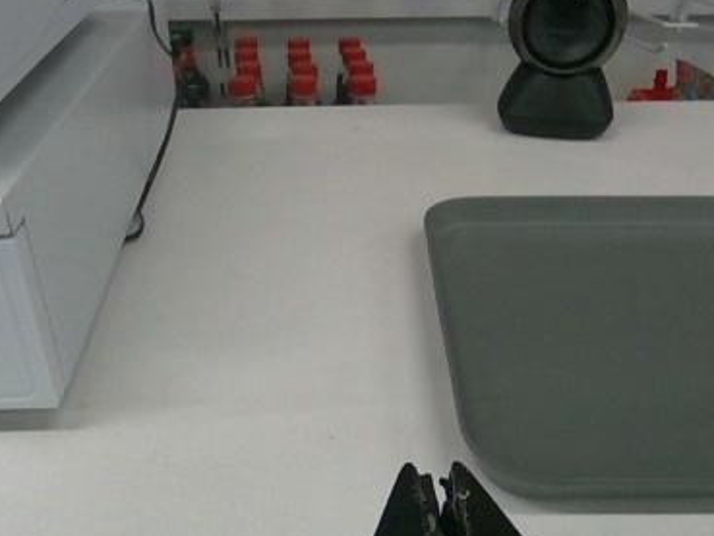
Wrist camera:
point (509,215) distance from lens:
50 cm
point (569,376) depth from viewpoint:
37 cm
point (45,132) to point (281,316) straight line:
15 cm
